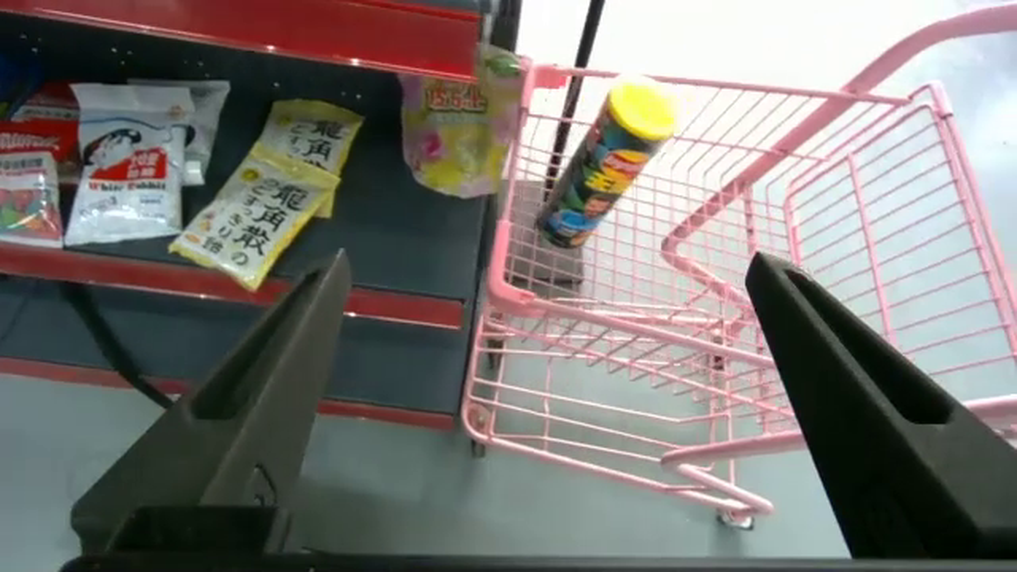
Query: Suppose the yellow lid and the caster were shifted, keeping their distances from the camera, so it looked straight through both. Which would be in front, the yellow lid or the caster?
Result: the yellow lid
Query: Which way should the camera pan to push the caster out of the frame as quickly as possible: left or right?
Result: left
